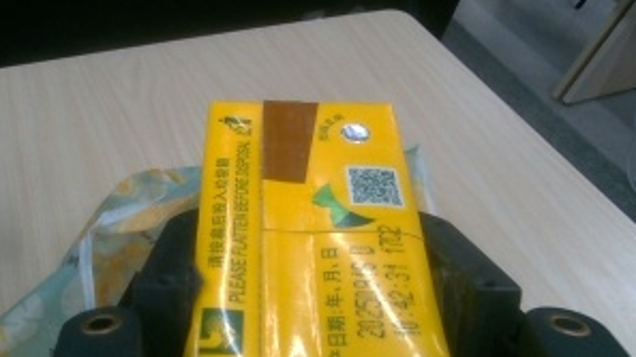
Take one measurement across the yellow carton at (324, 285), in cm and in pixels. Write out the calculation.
True span ≈ 3.8 cm
Opposite edges: (204, 285), (431, 285)
Span in the image = 431 - 204 = 227 px
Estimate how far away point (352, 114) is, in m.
0.10
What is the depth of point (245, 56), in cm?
48.8
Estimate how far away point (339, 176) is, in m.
0.09
